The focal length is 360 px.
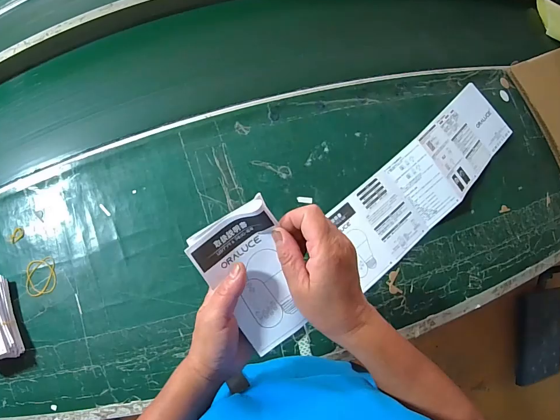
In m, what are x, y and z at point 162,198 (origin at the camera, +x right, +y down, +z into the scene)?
(-0.174, -0.018, 0.512)

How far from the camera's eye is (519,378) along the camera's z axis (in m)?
1.12

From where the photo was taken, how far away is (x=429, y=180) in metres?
0.55

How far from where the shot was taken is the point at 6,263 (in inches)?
17.92

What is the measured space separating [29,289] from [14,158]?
0.25m

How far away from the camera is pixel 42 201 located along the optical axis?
488 mm

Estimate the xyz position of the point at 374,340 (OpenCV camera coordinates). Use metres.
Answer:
(0.088, 0.111, 0.293)

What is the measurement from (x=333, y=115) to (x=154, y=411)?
497 mm

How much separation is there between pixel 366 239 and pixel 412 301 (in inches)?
4.86

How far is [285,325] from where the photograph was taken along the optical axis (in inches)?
12.41

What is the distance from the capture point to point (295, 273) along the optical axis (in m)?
0.29

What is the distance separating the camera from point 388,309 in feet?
1.68

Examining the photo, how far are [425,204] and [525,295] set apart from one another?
3.552ft

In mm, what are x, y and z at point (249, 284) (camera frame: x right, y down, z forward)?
(-26, 64, 305)

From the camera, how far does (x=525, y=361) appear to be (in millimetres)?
1132

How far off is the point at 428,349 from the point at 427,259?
106.1 centimetres

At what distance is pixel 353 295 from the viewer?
0.29 meters

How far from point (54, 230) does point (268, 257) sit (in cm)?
38.3
